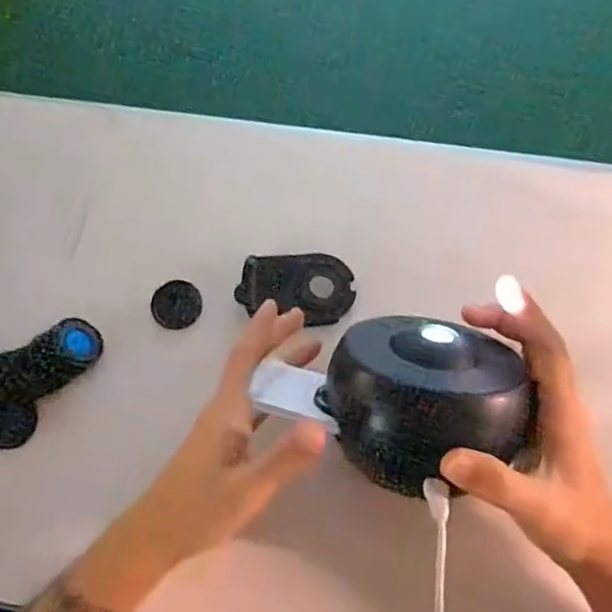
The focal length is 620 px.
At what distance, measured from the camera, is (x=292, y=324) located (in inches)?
16.92

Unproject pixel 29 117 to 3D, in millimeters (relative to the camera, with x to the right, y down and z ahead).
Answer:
(-233, -159, 517)

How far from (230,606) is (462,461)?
197 millimetres

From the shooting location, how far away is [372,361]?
0.355m

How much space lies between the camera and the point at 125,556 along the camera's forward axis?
1.162 feet

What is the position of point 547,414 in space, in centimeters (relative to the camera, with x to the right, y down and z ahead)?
(13.1, 5.9, 34.3)

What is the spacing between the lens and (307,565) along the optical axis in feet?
1.438

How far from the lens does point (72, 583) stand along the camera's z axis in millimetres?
353

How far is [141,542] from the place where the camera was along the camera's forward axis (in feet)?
1.164

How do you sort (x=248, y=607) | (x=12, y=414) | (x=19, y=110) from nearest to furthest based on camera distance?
(x=248, y=607)
(x=12, y=414)
(x=19, y=110)

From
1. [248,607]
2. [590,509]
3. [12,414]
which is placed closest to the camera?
[590,509]

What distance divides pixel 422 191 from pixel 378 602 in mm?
330

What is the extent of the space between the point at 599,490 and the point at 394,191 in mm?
299

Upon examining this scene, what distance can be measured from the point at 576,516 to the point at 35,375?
1.191 ft

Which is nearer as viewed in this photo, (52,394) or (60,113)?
(52,394)

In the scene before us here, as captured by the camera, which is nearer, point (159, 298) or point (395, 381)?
point (395, 381)

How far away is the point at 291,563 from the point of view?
0.436 meters

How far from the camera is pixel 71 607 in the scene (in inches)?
13.68

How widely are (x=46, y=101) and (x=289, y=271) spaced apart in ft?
0.858

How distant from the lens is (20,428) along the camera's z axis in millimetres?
455

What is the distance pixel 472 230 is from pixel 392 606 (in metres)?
0.303

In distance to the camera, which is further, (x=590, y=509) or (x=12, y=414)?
(x=12, y=414)

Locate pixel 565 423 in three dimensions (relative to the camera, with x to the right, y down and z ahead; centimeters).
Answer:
(13.9, 6.3, 33.7)
